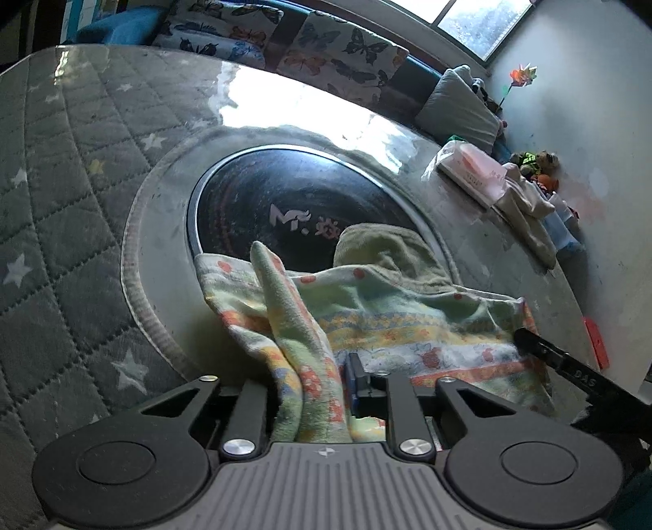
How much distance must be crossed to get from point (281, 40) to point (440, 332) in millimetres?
1748

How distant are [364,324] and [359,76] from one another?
169.7 cm

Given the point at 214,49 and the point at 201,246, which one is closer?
the point at 201,246

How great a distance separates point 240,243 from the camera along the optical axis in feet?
0.678

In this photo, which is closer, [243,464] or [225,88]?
[243,464]

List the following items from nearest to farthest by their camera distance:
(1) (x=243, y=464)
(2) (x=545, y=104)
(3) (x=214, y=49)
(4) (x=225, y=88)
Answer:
1. (1) (x=243, y=464)
2. (4) (x=225, y=88)
3. (3) (x=214, y=49)
4. (2) (x=545, y=104)

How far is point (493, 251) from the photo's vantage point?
38.7 cm

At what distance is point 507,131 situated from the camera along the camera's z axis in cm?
185.8

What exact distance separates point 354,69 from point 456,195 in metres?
1.404

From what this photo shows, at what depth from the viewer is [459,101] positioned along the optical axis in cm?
153.9

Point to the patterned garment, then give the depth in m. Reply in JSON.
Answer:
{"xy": [408, 322], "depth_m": 0.202}

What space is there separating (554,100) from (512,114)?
42.5 centimetres

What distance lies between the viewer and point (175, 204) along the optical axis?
0.195m

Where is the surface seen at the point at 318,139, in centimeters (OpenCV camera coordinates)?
(-1.2, -17.6, 33.1)

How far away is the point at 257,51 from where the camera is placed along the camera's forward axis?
118.1cm

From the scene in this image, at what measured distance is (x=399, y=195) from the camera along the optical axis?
0.341 meters

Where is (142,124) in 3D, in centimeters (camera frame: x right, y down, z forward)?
(-17.9, -15.8, 22.2)

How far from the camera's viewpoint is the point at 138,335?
139 mm
